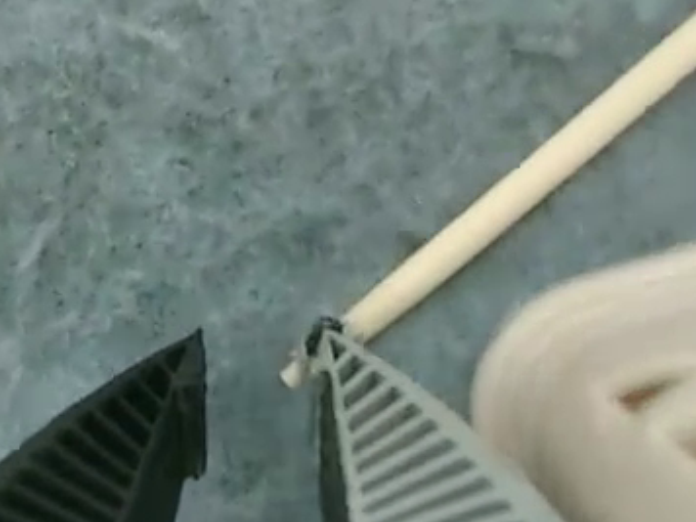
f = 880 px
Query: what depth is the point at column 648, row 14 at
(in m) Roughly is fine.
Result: I'd estimate 0.13 meters.
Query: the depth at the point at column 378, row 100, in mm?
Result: Roughly 128 millimeters from the viewpoint.
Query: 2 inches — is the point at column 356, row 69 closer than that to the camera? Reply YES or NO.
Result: NO
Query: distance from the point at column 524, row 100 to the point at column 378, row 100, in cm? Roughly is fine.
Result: Around 2 centimeters.
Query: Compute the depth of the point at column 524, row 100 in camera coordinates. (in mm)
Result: Close to 128 millimeters.
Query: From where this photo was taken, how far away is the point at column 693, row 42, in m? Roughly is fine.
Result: 0.13 meters or so.
